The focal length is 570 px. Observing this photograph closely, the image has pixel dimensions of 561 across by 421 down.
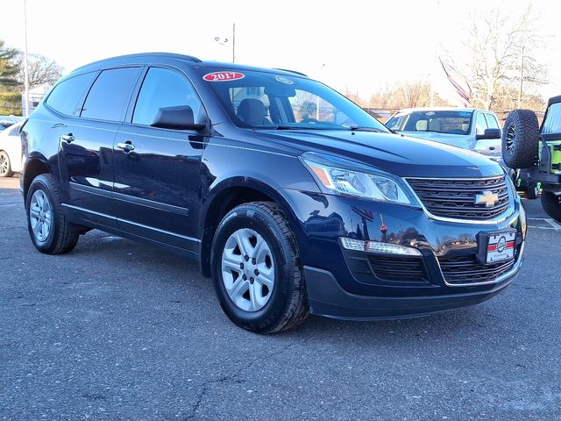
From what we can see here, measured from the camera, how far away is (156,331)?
359 cm

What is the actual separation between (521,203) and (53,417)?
10.3ft

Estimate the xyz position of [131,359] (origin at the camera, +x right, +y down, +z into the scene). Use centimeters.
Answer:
(-82, 82, 316)

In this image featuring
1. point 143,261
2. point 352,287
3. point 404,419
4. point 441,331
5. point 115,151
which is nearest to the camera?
point 404,419

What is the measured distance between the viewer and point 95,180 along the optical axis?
4820 mm

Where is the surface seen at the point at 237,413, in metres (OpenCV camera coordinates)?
(-0.20, 0.92, 2.61)

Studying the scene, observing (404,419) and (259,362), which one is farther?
(259,362)

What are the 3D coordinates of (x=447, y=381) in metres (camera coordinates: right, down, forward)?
(0.87, 0.90, 3.00)

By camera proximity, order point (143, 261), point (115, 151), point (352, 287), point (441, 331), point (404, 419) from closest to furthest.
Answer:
1. point (404, 419)
2. point (352, 287)
3. point (441, 331)
4. point (115, 151)
5. point (143, 261)

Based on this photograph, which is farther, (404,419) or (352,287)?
(352,287)

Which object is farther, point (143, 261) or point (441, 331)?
point (143, 261)

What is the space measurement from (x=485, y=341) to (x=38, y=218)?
426 cm

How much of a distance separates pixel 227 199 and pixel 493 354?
1913 mm

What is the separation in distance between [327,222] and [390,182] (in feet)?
1.37

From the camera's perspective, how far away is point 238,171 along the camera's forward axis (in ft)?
11.8

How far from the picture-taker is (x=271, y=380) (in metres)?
2.96

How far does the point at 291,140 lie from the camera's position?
354 cm

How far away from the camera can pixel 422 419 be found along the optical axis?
260 centimetres

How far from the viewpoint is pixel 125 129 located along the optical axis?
14.9 feet

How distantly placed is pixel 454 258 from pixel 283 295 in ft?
3.24

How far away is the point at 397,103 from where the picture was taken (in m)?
57.2

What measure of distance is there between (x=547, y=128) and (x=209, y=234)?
6.58 meters

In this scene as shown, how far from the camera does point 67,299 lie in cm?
418
